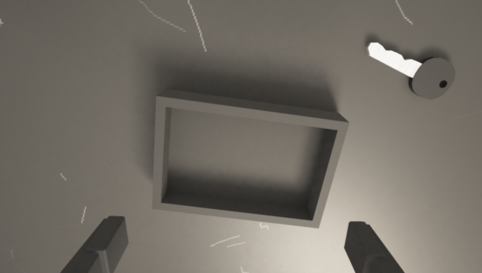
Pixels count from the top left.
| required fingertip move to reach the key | right 9.1 cm, then up 4.7 cm, then forward 6.3 cm |
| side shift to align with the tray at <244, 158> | right 0.3 cm |
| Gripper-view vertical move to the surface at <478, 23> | up |
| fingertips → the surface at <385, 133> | 10.7 cm |
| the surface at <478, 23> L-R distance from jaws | right 11.7 cm |
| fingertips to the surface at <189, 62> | 8.8 cm |
